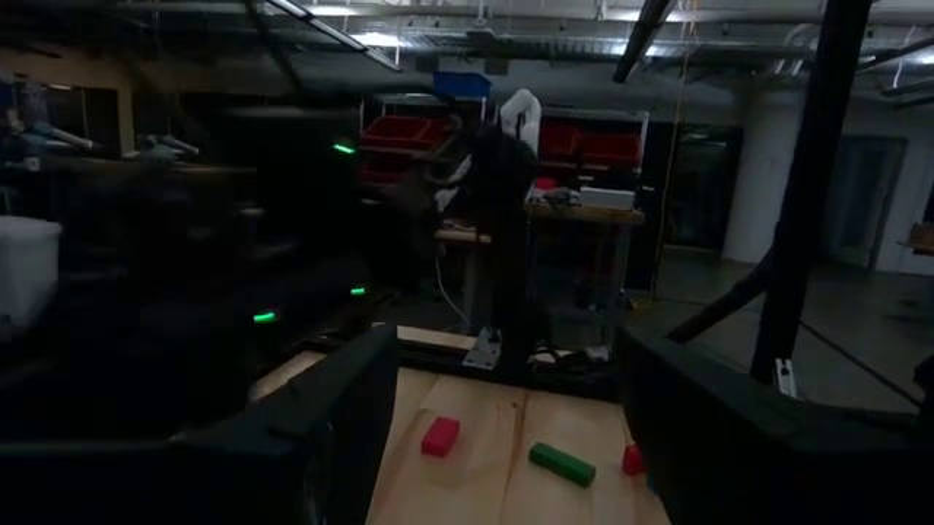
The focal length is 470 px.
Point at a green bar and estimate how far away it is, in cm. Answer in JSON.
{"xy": [546, 457], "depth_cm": 55.1}
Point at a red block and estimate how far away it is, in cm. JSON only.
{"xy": [440, 438], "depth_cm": 56.7}
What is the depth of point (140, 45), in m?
4.531
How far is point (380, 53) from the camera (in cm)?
481.6
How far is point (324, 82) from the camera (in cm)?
482.6
